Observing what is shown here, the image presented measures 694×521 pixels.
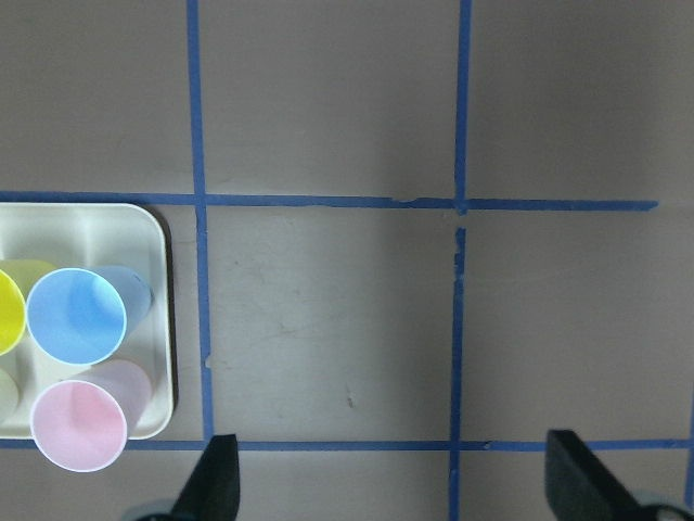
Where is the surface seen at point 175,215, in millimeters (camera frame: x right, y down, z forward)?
(-161, -43, 463)

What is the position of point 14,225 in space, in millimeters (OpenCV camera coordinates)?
(-307, -34, 459)

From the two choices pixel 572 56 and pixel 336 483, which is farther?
pixel 336 483

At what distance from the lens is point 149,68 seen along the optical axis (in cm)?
44.5

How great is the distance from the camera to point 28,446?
0.492 m

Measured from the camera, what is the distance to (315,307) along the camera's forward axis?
1.565 feet

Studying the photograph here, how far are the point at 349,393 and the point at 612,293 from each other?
26.9 cm

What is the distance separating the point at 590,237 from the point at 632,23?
0.193 meters

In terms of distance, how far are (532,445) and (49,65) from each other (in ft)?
1.887

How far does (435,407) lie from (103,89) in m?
0.426

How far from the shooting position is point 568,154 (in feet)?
1.514

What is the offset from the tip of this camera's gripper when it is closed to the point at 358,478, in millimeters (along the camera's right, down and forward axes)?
(-4, 157, 341)

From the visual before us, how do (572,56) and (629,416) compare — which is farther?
(629,416)

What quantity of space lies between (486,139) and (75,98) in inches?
14.60

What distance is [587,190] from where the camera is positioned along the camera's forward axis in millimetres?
466

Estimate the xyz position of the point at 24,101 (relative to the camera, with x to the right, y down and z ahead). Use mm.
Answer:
(-291, -144, 447)

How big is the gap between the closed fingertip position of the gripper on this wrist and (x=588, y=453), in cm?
5.9

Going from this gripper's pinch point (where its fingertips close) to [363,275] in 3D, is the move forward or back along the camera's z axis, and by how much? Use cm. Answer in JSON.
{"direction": "forward", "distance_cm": 31.3}

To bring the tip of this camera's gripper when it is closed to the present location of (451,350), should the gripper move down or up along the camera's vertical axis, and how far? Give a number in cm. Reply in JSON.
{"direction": "down", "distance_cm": 2.7}

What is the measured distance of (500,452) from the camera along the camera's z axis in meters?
0.500

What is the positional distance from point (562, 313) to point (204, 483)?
1.425 ft

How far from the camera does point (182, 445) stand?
49.4 cm

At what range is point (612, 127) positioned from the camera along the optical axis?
0.459m

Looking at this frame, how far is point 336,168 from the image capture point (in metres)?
0.460

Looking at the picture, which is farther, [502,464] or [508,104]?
[502,464]
